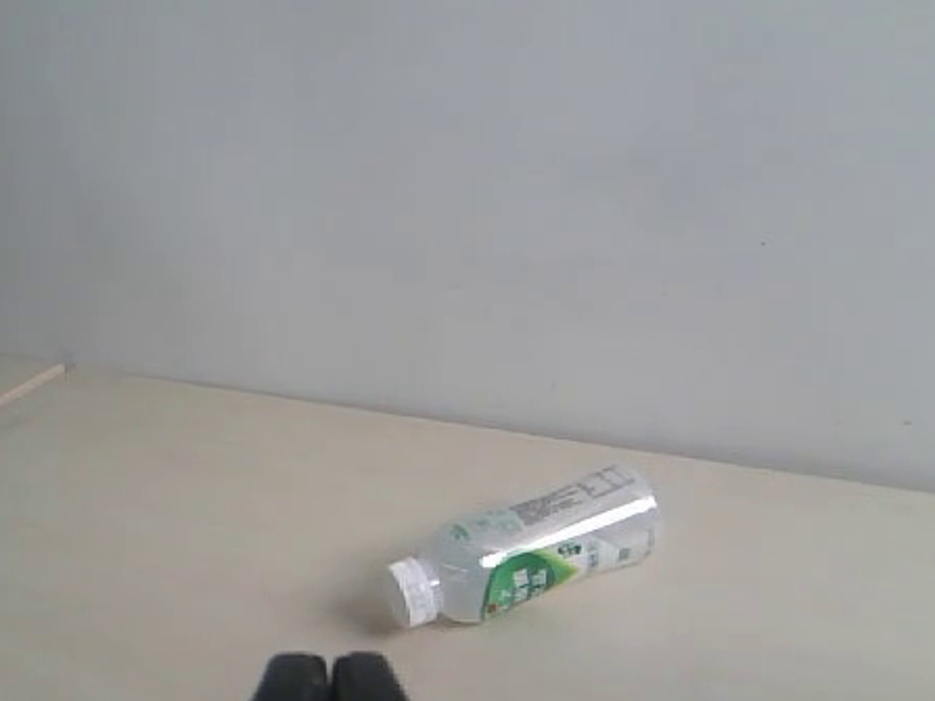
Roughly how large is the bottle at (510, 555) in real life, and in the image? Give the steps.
Real size ≈ 17.7 cm
Opposite edges: (390, 600), (655, 503)
Size in pixels = sqrt((655 - 390)^2 + (600 - 503)^2) = 282 px
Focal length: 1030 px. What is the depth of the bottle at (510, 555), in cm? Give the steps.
Distance from the camera = focal length * real size / size in pixels = 1030 * 17.7 / 282 = 64.6 cm
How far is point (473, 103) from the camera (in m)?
0.751
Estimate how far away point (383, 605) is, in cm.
67.9
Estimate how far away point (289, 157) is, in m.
0.862
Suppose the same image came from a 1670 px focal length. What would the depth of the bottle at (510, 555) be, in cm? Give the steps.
Distance from the camera = focal length * real size / size in pixels = 1670 * 17.7 / 282 = 104.8 cm
